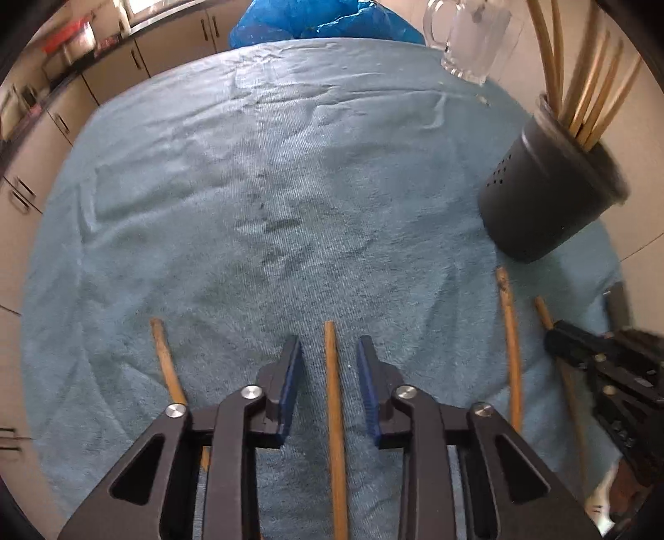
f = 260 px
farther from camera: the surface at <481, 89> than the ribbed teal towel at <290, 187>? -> yes
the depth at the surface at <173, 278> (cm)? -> 13.7 centimeters
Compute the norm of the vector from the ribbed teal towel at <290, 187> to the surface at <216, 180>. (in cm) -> 5.8 centimeters
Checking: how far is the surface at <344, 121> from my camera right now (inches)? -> 7.5 inches
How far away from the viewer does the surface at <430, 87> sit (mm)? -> 229 millimeters
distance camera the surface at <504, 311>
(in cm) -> 13.8 centimeters
